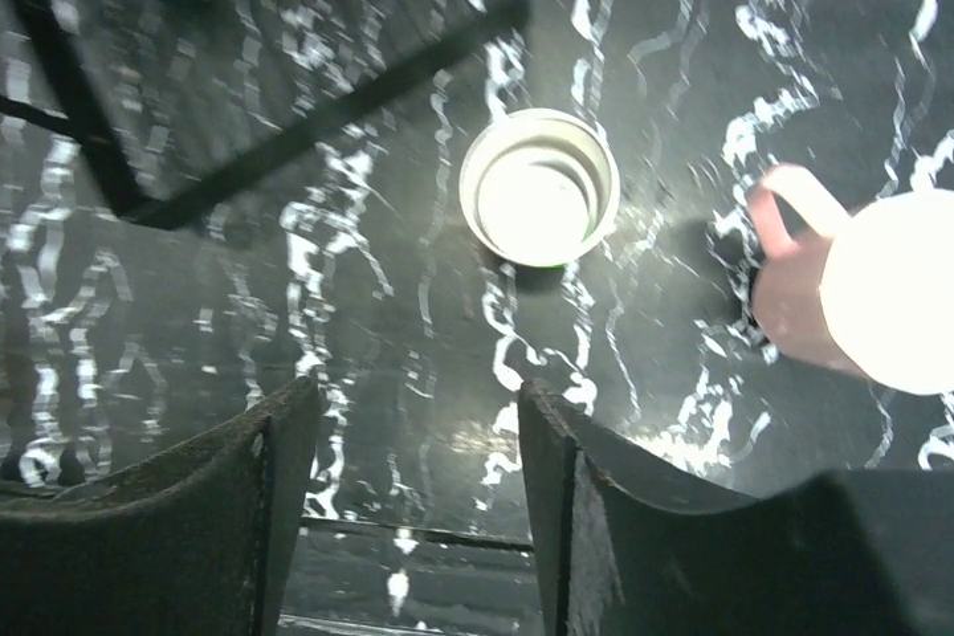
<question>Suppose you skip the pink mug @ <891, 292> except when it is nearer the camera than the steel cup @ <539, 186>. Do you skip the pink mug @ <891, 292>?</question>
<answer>no</answer>
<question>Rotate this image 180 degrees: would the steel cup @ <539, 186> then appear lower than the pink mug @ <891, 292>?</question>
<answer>yes</answer>
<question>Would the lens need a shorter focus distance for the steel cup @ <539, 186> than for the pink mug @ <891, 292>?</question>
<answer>no</answer>
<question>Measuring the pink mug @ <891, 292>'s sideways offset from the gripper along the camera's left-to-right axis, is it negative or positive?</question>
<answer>positive</answer>
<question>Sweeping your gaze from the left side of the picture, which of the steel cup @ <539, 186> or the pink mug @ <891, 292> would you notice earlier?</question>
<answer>the steel cup</answer>
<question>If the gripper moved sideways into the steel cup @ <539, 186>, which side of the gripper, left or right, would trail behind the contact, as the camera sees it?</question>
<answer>left</answer>
